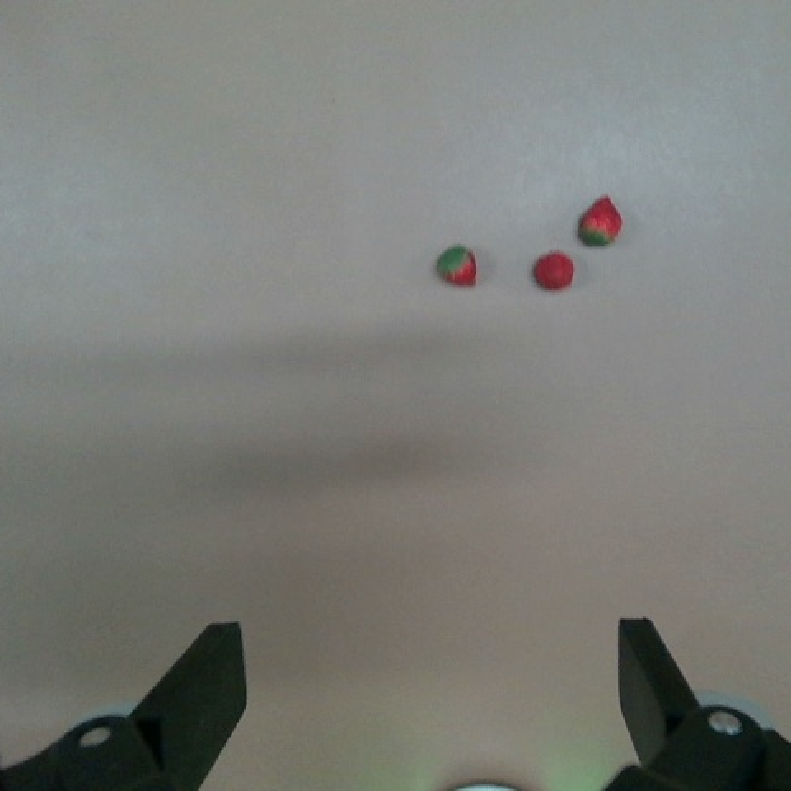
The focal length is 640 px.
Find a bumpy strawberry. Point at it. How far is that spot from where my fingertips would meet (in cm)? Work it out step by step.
Where the fingertips would meet: at (431, 630), depth ≈ 16.4 cm
Bumpy strawberry: at (599, 223), depth ≈ 50.5 cm
Forward = object depth − fingertip depth = 50.5 − 16.4 = 34.1 cm
Right of the fingertips ≈ 11.0 cm
Down from the fingertips ≈ -19.9 cm
Total distance = √(forward² + right² + down²) = √(34.1² + 11.0² + (-19.9)²) = 41.0 cm
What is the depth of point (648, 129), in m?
0.506
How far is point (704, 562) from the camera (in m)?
0.591
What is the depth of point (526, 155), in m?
0.516
